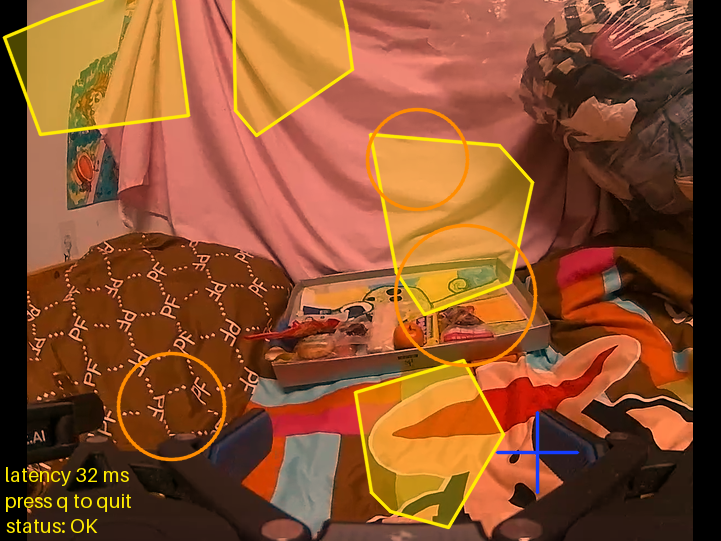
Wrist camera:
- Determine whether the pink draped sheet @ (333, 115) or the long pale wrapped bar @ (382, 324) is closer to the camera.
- the long pale wrapped bar
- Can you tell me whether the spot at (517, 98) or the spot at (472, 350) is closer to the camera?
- the spot at (472, 350)
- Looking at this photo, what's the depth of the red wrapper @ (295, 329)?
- ~20.8 inches
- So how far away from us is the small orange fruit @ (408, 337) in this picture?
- ~18.6 inches
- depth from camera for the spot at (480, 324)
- ~19.2 inches
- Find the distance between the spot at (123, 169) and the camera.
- ~27.6 inches
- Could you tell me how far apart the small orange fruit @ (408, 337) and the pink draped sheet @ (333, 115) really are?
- ~17.3 inches
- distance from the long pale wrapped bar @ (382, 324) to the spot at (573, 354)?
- ~9.6 inches
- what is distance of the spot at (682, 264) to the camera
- ~18.7 inches
